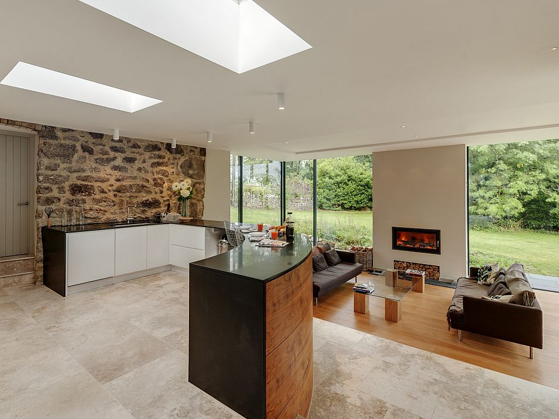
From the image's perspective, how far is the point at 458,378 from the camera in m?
2.43

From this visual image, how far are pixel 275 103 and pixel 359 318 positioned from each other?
9.87 ft

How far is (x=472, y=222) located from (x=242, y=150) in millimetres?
5059

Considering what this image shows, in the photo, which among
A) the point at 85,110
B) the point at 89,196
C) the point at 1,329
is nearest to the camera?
the point at 1,329

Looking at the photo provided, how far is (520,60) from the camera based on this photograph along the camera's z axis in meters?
2.10

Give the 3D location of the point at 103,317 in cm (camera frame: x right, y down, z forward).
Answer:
(-197, 121, 320)

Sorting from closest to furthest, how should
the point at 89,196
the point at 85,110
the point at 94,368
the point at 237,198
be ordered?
the point at 94,368 < the point at 85,110 < the point at 89,196 < the point at 237,198

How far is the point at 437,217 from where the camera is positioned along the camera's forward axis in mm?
5947

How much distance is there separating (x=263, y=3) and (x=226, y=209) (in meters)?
5.45

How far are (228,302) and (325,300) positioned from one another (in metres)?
3.37

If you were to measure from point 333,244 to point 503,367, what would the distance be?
507 centimetres

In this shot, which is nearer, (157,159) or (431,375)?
(431,375)

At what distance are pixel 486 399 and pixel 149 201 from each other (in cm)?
540

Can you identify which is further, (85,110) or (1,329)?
(85,110)

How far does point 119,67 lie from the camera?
2205 millimetres

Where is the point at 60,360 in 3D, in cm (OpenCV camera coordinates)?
(-179, 123, 234)

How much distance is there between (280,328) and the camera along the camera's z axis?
1636 mm

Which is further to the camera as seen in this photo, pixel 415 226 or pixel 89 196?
pixel 415 226

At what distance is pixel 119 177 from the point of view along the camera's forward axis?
4987 millimetres

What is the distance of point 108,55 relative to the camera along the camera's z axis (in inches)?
79.1

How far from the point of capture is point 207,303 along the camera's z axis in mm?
1773

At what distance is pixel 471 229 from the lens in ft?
19.4

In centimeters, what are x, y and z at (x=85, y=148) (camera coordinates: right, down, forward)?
(-311, -98, 458)
